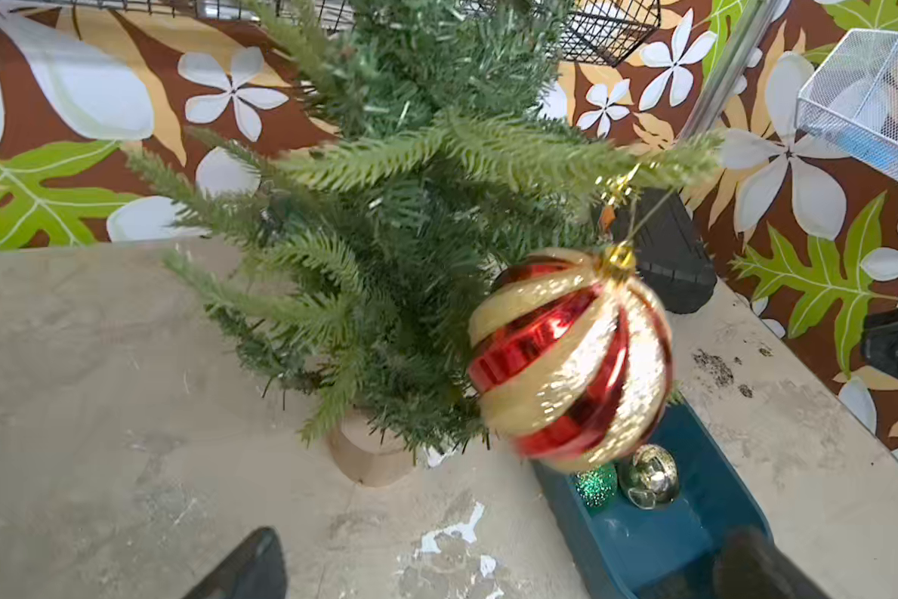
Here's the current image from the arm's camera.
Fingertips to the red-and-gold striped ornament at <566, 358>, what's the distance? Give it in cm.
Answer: 6.9
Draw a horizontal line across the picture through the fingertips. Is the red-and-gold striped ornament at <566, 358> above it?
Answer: yes
